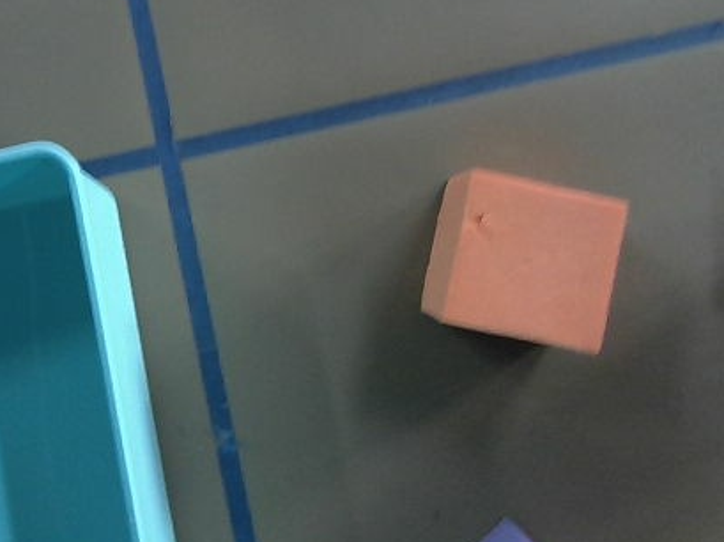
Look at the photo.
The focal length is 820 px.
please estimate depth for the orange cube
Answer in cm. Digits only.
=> 32.7
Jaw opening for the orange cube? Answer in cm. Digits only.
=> 7.3
